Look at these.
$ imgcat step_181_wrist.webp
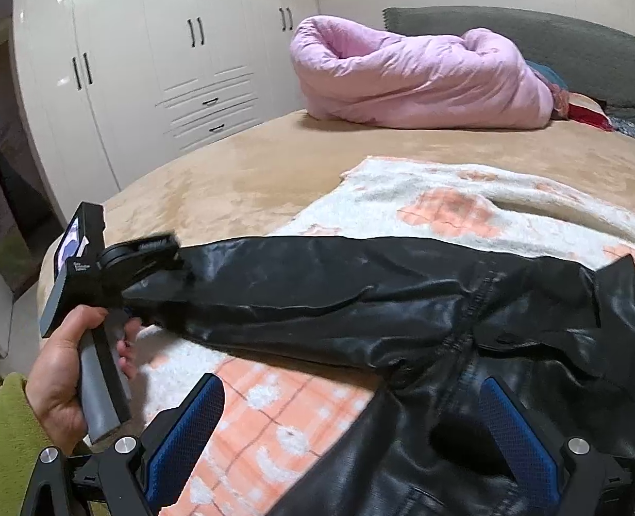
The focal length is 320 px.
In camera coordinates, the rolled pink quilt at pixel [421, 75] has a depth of 74.0 cm.
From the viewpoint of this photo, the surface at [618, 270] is 22.2 cm away.
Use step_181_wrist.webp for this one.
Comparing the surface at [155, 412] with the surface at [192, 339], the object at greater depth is the surface at [192, 339].
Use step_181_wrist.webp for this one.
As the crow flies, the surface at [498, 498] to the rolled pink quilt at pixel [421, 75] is 91.7 cm.
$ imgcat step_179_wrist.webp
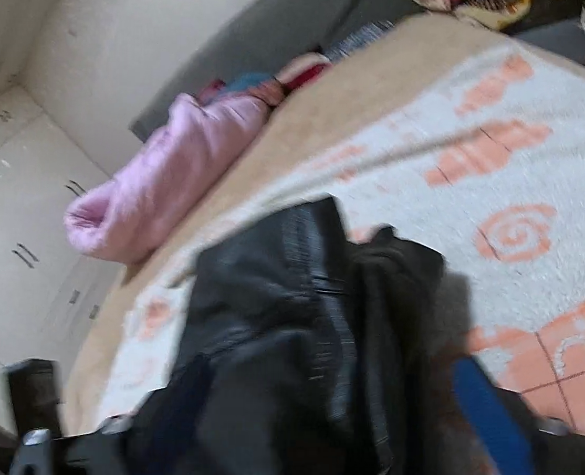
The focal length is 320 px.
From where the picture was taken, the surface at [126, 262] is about 127.8 cm away.
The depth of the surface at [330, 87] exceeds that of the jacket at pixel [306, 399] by 89.4 cm.
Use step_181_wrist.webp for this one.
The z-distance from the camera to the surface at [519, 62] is 69.7 cm.
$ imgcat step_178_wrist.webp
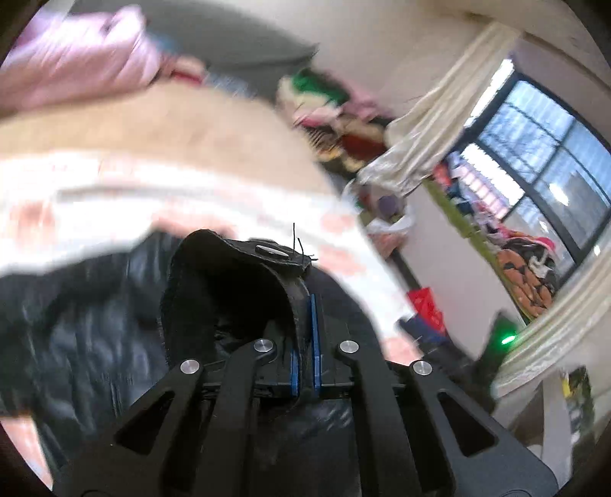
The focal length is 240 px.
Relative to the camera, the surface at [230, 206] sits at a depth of 46.5 cm.
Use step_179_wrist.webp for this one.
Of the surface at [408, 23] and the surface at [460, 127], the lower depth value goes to the surface at [460, 127].
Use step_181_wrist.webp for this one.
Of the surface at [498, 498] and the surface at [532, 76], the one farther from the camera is the surface at [532, 76].
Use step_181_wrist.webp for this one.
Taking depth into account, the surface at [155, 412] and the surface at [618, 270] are 47.7 cm apart.
